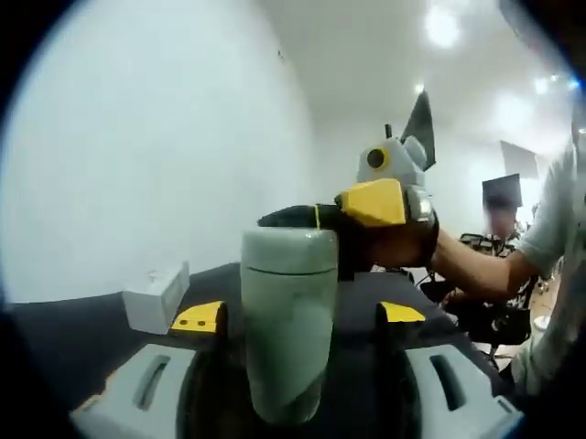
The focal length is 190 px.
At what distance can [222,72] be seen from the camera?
621mm

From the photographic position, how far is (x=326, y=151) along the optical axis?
241.0cm

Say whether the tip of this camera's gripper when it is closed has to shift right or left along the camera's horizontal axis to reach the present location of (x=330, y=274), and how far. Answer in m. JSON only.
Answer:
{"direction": "right", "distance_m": 0.021}

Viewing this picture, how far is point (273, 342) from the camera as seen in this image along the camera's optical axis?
96 millimetres

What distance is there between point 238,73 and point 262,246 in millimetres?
1013

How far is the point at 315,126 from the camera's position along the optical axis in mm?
2425

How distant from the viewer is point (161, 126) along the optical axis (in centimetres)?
40.3

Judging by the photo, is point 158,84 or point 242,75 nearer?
point 158,84

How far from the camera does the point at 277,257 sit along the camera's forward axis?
9.6 cm

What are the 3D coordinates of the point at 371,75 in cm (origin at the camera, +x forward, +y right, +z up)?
(148.6, 77.0, 149.4)

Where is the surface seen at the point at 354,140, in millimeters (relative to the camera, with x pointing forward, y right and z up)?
(2306, 756, 1034)

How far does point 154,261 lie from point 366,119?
8.808ft

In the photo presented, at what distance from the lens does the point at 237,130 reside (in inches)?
31.20

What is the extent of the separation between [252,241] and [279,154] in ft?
4.177

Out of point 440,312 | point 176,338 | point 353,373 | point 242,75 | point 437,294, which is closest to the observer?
point 176,338

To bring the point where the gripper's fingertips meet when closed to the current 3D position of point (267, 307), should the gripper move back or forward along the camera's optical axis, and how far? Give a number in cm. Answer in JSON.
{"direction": "back", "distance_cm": 2.7}

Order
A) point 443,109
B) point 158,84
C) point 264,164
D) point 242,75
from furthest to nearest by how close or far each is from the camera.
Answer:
point 443,109
point 264,164
point 242,75
point 158,84

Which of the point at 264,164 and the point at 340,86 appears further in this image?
the point at 340,86

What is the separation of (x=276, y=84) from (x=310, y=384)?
1562mm

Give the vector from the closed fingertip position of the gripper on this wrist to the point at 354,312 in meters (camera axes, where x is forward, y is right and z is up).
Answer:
(0.211, 0.115, -0.131)

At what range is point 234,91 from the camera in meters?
0.732

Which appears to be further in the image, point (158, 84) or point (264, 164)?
point (264, 164)

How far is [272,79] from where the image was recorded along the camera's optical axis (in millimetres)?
1104

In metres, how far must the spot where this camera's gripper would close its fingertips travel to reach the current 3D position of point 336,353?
0.161

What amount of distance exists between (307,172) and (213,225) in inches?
57.77

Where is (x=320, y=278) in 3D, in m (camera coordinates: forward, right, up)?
(0.101, 0.013, -0.032)

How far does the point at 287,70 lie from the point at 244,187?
1.310 metres
